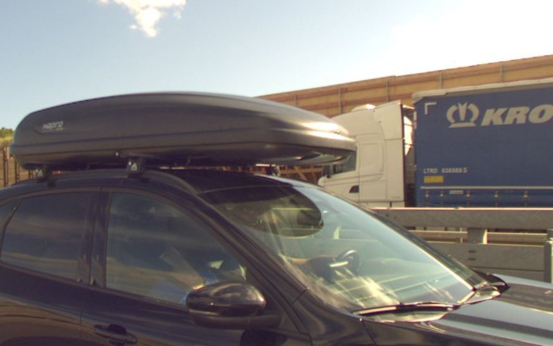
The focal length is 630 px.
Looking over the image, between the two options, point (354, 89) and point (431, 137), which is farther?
point (354, 89)

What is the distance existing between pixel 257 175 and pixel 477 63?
62.8 feet

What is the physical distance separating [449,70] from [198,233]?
19.6m

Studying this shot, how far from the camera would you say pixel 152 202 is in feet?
8.63

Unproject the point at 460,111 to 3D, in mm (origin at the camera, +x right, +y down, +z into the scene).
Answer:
(4888, -1622, 18464)

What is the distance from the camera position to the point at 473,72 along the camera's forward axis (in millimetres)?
21697

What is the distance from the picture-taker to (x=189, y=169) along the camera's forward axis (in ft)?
11.0

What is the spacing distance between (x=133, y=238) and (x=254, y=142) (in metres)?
0.76

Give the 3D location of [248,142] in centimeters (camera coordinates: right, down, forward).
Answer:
(-14, -14, 297)

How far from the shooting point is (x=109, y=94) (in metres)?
3.36

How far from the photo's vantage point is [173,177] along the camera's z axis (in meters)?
3.05

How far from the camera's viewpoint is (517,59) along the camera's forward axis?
21.1 m

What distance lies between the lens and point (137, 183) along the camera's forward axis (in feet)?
9.28

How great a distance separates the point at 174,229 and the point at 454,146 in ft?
46.9

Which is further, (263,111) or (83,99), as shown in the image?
(263,111)

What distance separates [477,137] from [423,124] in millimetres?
1350

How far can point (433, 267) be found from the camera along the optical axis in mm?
3447

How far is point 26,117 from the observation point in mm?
3599

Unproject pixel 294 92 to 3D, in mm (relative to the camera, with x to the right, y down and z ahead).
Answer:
(604, -3015, 25006)

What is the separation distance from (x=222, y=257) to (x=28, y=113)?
1452 millimetres

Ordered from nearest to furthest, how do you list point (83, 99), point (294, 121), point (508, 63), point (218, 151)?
point (218, 151)
point (83, 99)
point (508, 63)
point (294, 121)

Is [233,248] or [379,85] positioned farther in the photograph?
[379,85]

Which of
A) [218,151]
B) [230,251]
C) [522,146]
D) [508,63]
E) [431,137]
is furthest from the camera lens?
[508,63]
